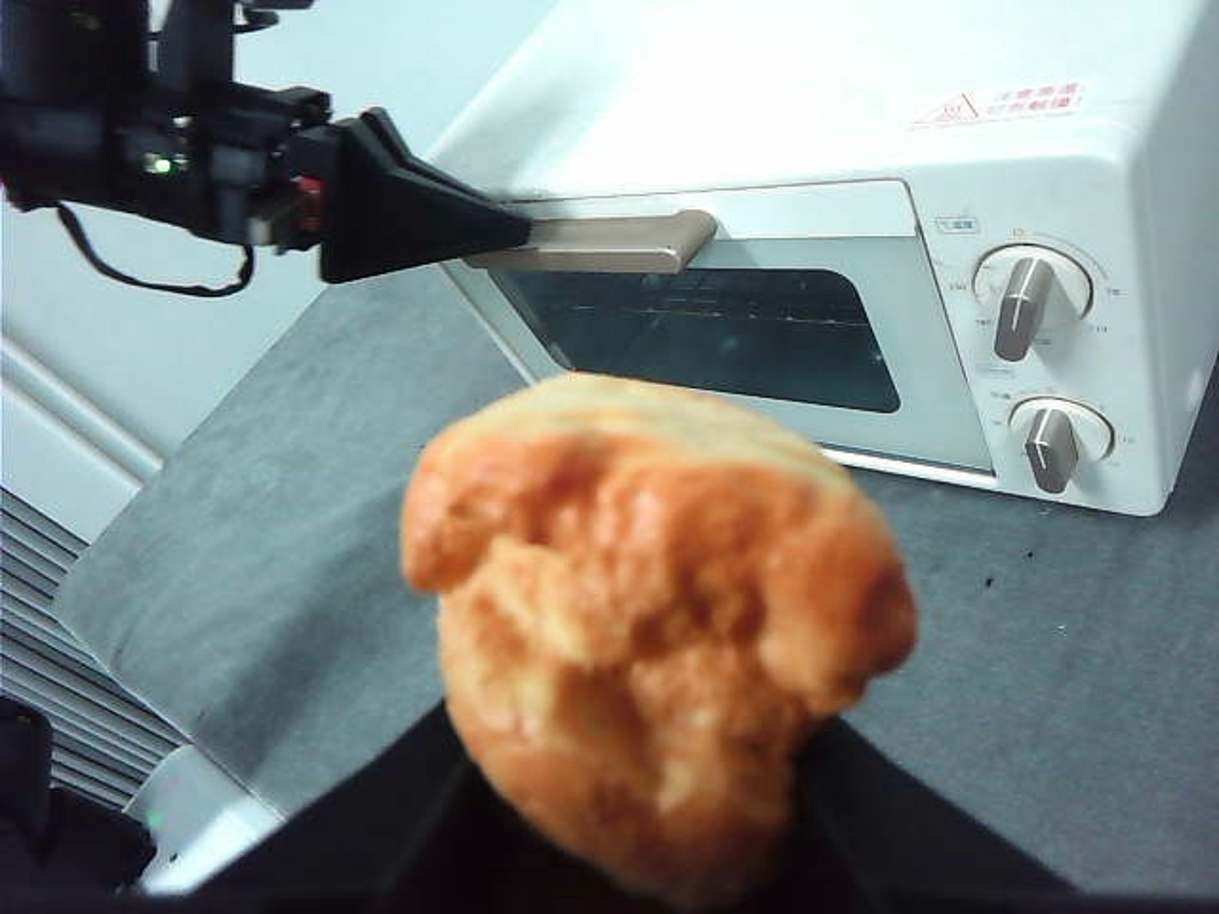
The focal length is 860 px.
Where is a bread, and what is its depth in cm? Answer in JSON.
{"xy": [671, 585], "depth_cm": 7.6}
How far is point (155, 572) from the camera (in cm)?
72.7
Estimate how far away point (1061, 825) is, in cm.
31.8
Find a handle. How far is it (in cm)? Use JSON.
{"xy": [633, 242], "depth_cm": 34.0}
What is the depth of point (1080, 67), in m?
0.259
